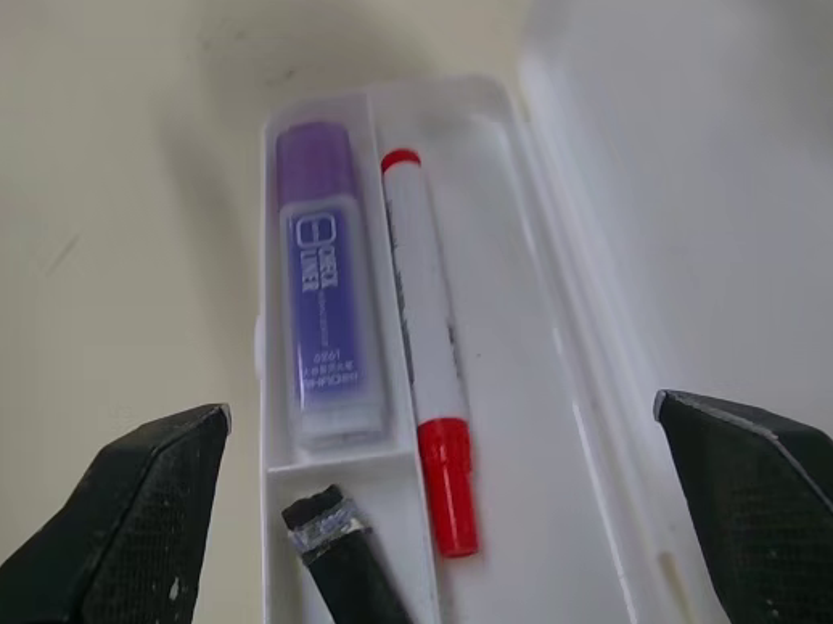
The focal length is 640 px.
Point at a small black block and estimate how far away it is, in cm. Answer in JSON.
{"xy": [351, 587], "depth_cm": 14.6}
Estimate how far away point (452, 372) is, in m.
0.181
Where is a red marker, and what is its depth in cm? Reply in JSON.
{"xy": [426, 354], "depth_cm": 18.4}
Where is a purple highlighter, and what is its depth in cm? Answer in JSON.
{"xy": [325, 314], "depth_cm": 17.8}
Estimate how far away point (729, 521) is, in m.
0.081
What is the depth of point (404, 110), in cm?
24.1
